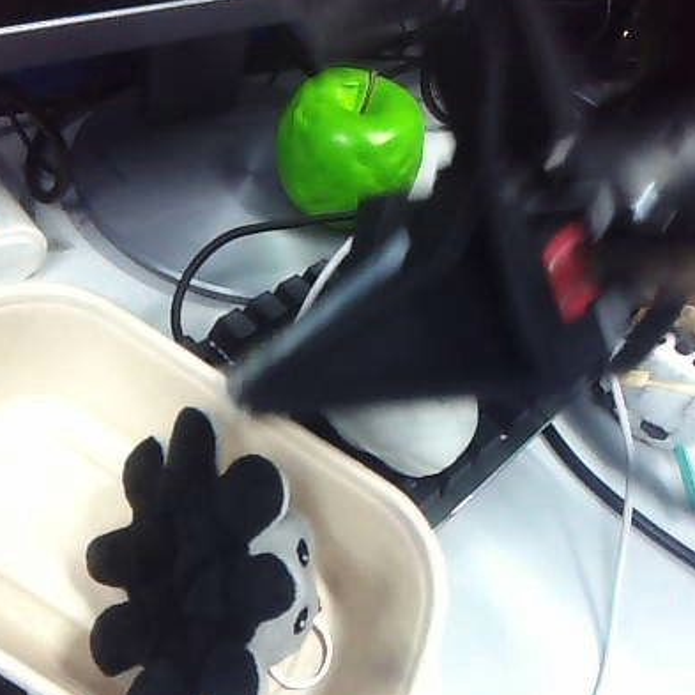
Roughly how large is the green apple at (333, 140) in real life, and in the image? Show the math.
True span ≈ 7.6 cm
Opposite edges: (276, 140), (423, 140)
Span in the image = 423 - 276 = 147 px
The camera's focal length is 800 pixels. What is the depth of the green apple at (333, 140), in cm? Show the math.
Distance from the camera = focal length × true span / span in the image = 800 × 7.6 / 147 = 41.4 cm
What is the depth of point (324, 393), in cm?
20.6
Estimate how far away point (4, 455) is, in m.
0.277
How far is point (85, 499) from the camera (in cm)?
27.9
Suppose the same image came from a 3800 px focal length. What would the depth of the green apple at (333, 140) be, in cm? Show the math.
Distance from the camera = focal length × true span / span in the image = 3800 × 7.6 / 147 = 196.5 cm
